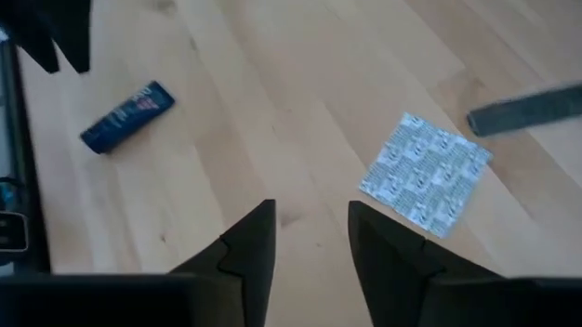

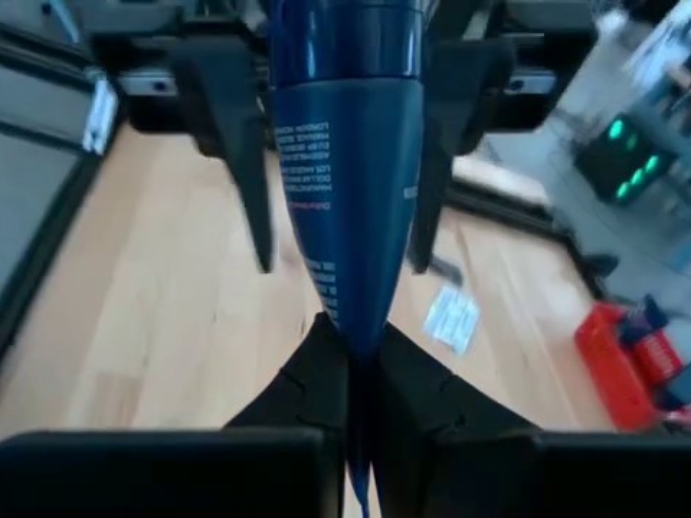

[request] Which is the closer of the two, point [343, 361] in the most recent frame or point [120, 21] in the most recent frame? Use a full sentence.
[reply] In the depth comparison of point [343, 361] in the most recent frame and point [120, 21] in the most recent frame, the closer one is point [343, 361] in the most recent frame.
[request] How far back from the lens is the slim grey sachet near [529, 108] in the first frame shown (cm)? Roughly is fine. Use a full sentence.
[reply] The depth of the slim grey sachet near [529, 108] in the first frame shown is 28 centimeters.
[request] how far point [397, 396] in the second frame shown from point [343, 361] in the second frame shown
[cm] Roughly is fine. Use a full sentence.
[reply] The Euclidean distance from point [397, 396] in the second frame shown to point [343, 361] in the second frame shown measures 1 centimeter.
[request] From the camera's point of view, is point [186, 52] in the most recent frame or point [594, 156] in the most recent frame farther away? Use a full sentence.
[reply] Of the pair point [594, 156] in the most recent frame and point [186, 52] in the most recent frame, the one farther out is point [594, 156] in the most recent frame.
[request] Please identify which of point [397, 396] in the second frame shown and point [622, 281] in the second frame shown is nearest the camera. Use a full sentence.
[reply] Looking at point [397, 396] in the second frame shown and point [622, 281] in the second frame shown, what sits nearer the lens is point [397, 396] in the second frame shown.
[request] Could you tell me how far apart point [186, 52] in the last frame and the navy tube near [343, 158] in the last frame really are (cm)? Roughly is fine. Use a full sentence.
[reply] The Euclidean distance from point [186, 52] in the last frame to the navy tube near [343, 158] in the last frame measures 10 centimeters.
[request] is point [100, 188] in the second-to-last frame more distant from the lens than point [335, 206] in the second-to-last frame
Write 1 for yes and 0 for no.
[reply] 1
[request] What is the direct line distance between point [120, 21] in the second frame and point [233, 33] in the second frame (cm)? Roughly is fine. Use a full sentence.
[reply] In the real scene, point [120, 21] in the second frame and point [233, 33] in the second frame are separated by 4 centimeters, point to point.
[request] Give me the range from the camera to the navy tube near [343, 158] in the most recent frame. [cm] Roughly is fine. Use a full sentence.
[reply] The image puts the navy tube near [343, 158] in the most recent frame at a depth of 8 centimeters.
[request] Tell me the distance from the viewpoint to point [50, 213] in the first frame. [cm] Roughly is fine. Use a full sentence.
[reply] The image puts point [50, 213] in the first frame at a depth of 33 centimeters.
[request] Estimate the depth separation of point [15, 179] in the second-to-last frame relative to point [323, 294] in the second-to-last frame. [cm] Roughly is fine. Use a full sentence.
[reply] The camera's distance to point [15, 179] in the second-to-last frame is greater than its distance to point [323, 294] in the second-to-last frame by 9 centimeters.
